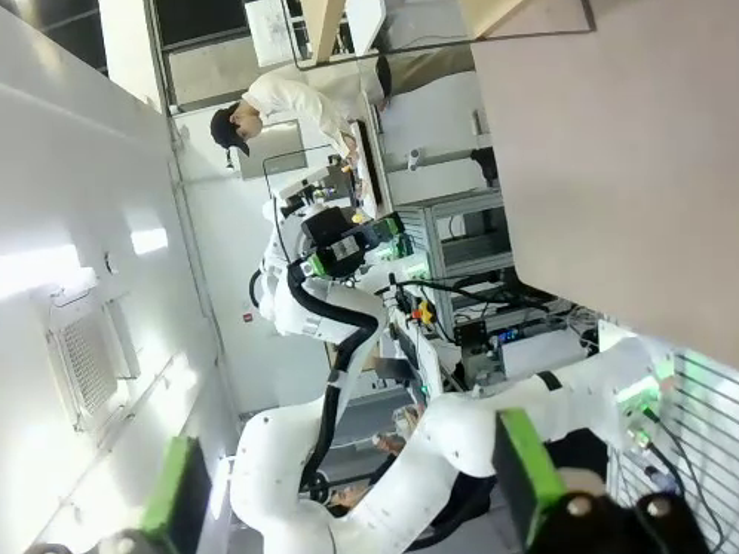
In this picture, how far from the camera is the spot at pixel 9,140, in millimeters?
In this image, the depth of the spot at pixel 9,140 is roughly 2222 millimeters.
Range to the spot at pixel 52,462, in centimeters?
The spot at pixel 52,462 has a depth from the camera of 204.7 centimeters.
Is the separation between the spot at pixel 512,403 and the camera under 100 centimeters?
Yes.
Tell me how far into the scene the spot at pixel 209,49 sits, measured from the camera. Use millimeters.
The camera is separated from the spot at pixel 209,49 by 5213 millimeters.
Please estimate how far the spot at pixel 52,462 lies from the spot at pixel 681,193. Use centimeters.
The distance of the spot at pixel 52,462 from the spot at pixel 681,193 is about 255.0 centimeters.
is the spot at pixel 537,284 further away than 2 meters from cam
No.
